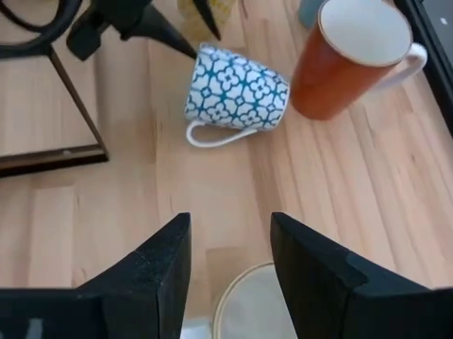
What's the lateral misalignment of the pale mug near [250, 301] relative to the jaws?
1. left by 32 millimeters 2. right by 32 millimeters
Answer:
2
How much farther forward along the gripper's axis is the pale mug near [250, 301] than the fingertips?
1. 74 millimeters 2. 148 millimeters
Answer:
2
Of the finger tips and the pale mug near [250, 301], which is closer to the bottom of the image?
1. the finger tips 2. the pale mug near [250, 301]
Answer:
2
